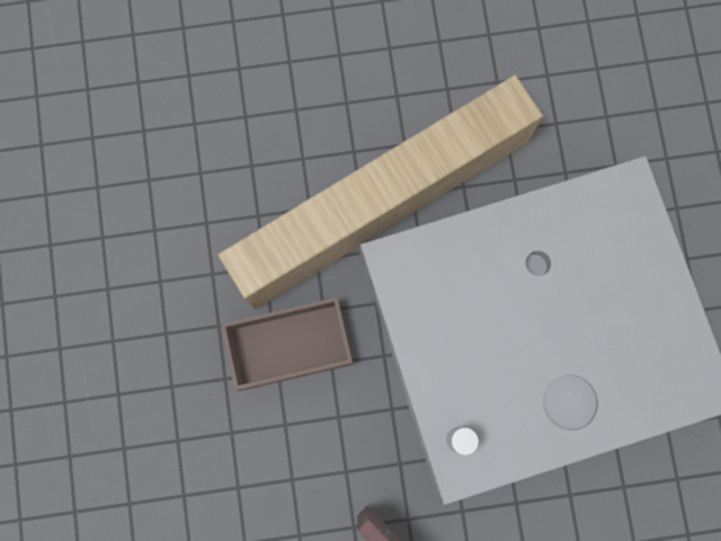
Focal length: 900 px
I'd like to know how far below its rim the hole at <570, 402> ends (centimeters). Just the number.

0.4

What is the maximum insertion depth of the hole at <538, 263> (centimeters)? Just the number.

1.3

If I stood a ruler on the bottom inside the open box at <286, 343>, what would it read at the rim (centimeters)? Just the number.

2.1

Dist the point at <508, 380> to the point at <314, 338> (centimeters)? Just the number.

11.3

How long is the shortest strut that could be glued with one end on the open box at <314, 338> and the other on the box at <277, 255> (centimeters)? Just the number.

0.7

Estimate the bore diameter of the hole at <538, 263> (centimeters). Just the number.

1.4

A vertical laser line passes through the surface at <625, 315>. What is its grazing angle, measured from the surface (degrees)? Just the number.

90

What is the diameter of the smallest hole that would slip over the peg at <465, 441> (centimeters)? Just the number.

1.3

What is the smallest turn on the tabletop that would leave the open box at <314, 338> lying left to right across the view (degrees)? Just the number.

13

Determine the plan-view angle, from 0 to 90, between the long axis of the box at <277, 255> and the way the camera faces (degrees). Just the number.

57

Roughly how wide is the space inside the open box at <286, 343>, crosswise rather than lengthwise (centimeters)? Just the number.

3.3

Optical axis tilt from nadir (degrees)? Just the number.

9

